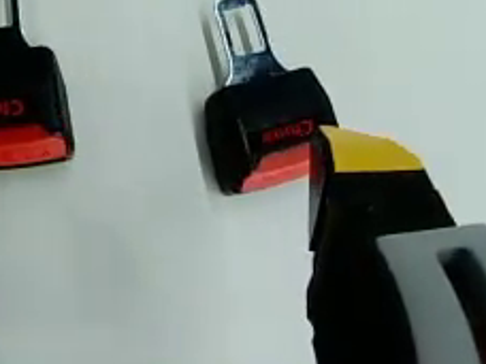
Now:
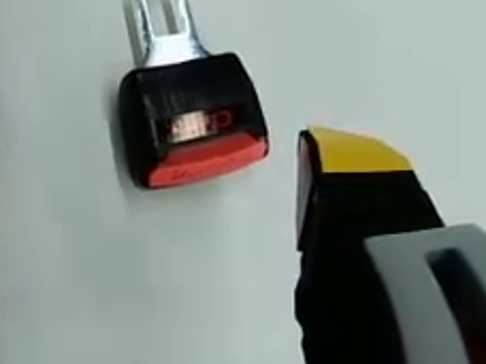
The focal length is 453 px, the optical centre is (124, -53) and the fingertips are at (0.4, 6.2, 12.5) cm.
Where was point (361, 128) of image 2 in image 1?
[376, 131]
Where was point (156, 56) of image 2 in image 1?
[239, 73]
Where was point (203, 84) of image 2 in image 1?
[285, 97]
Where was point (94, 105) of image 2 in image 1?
[182, 121]
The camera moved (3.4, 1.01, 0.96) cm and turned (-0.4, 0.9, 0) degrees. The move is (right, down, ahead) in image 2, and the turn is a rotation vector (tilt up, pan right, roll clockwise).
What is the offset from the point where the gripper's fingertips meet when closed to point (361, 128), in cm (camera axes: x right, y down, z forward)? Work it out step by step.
Match in image 1: (376, 131)
Lens distortion: too large to triangulate
Estimated depth ≈ 18.1 cm
Right of the camera ≈ 11.2 cm
Down from the camera ≈ 8.6 cm
Offset = (right, down, depth) - fingertips = (11.2, 8.6, 18.1) - (0.4, 6.2, 12.5) = (10.8, 2.4, 5.6) cm
Between the fingers? no
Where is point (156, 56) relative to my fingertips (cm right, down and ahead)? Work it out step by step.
Match in image 1: (239, 73)
Lens distortion: small
Without the rotation = (239, 73) rotated by (0.4, -0.9, 0) degrees = (231, 69)
Disparity in x = 231 - 156 = 75 px
Pixels from centre = 231 - 124 = 107 px
Depth = (focal length × move right - pixels from centre × move ahead) / disparity = (453 × 3.4 - 107 × 0.96) / 75 = (1540.2 - 102.72) / 75 = 1437.48 / 75 = 19.2 cm
Right of the camera = (x - centre x) × depth / focal length = (156 - 124) × 19.2 / 453 = 1.4 cm
Down from the camera = (y - centre y) × depth / focal length = (56 - (-53)) × 19.2 / 453 = 4.6 cm
Offset = (right, down, depth) - fingertips = (1.4, 4.6, 19.2) - (0.4, 6.2, 12.5) = (1.0, -1.6, 6.7) cm
Between the fingers? no
